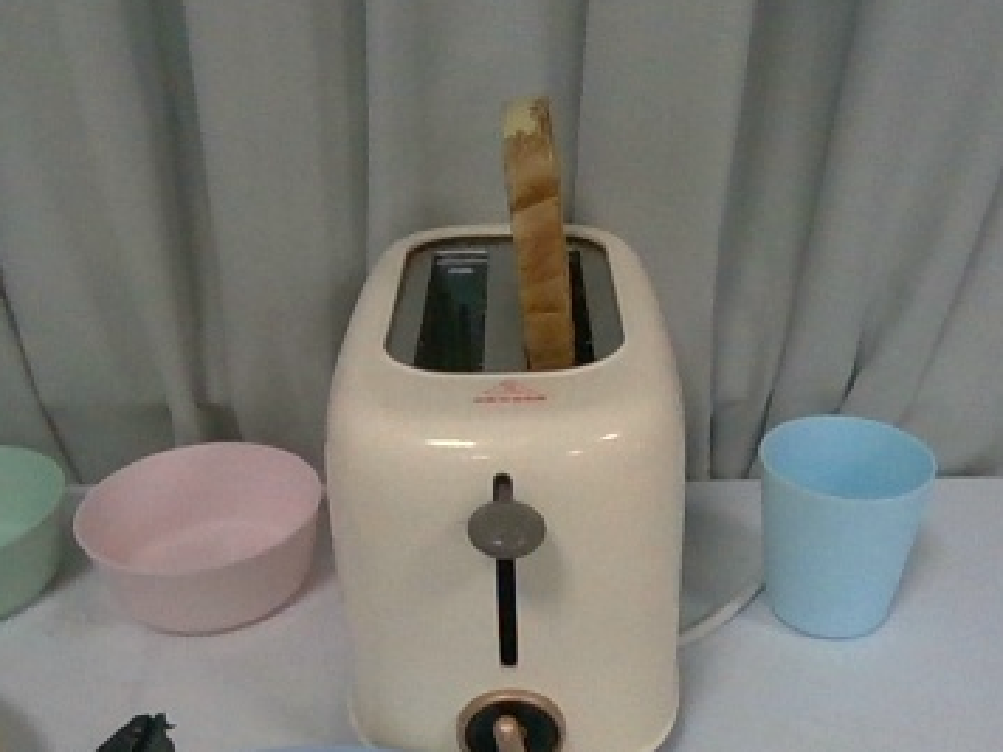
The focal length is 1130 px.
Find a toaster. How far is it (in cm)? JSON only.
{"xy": [508, 497], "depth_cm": 35.9}
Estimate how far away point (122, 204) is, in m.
0.513
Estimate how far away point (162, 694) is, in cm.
49.1
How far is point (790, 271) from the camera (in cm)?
54.6
